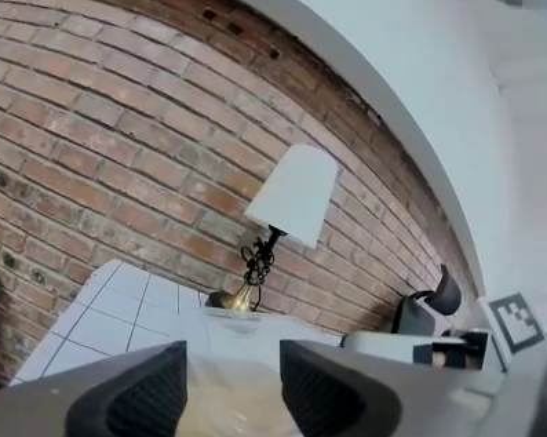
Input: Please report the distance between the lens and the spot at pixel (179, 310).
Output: 32.0 cm
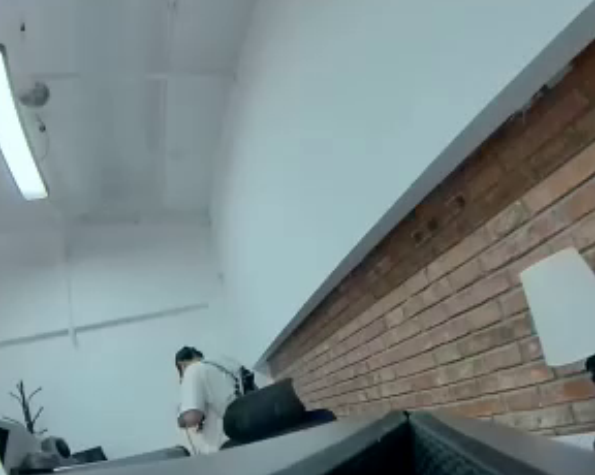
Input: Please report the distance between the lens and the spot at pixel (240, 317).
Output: 286.1 cm
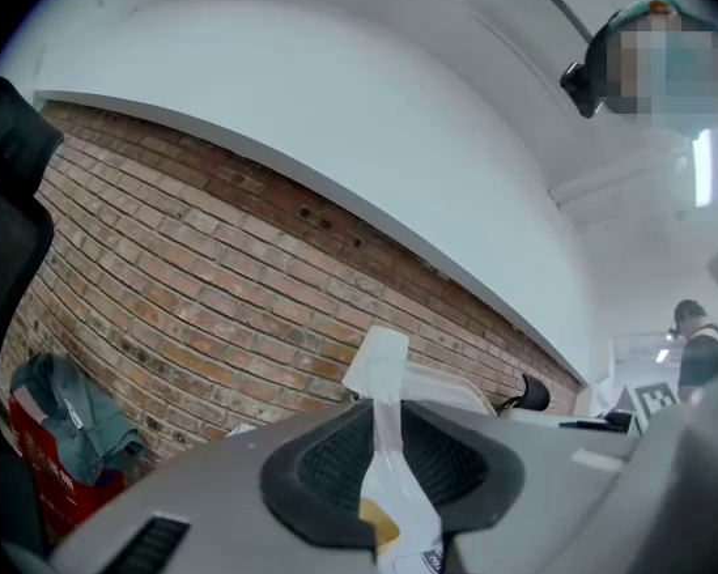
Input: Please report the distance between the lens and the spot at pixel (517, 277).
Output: 73.6 cm
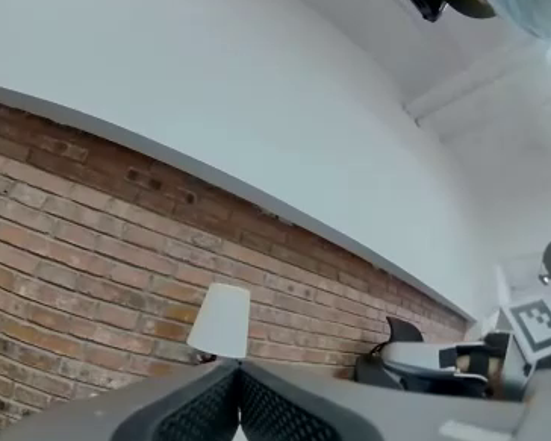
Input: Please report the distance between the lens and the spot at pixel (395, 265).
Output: 105.0 cm
